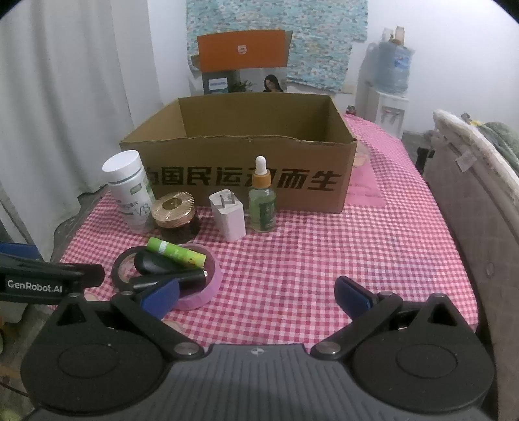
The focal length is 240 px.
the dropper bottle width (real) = 2.9 cm
